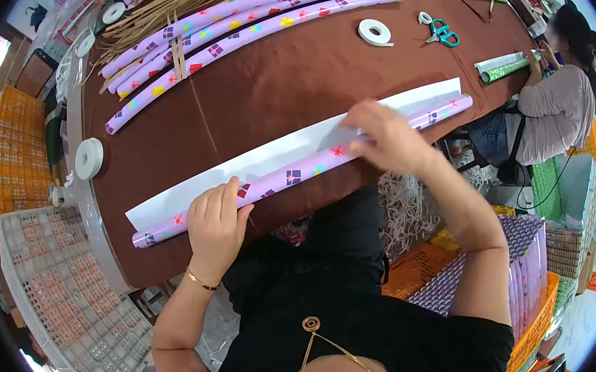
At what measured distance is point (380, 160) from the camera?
0.272 metres

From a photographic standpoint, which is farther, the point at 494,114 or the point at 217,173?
the point at 494,114

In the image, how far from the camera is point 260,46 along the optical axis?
0.325 m

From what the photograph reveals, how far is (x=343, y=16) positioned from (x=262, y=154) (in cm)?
32.1

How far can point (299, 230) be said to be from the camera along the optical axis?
1.900 ft

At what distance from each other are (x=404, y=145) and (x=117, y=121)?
475 millimetres

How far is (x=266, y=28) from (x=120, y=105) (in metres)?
0.331

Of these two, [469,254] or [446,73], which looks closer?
[469,254]

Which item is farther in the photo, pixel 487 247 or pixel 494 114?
pixel 494 114

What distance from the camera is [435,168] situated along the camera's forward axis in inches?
9.81

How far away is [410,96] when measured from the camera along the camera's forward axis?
0.315 meters

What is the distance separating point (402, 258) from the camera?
3.621 feet

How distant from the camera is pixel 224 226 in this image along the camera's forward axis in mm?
263

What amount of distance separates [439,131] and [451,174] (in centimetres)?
13.9

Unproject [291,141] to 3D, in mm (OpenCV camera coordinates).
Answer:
(-10, -65, 320)

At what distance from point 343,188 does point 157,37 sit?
0.432m

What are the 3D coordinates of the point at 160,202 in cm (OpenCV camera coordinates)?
(-22.2, 2.9, 30.1)

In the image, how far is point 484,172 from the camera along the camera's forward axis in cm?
112.4

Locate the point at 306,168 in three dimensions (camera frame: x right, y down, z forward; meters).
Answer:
(0.012, -0.024, 0.300)

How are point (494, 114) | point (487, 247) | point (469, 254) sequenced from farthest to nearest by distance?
point (494, 114) → point (469, 254) → point (487, 247)

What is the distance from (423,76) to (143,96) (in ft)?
1.730

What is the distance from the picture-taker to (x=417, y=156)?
250mm

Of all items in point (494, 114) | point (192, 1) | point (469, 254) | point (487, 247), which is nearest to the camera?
point (487, 247)
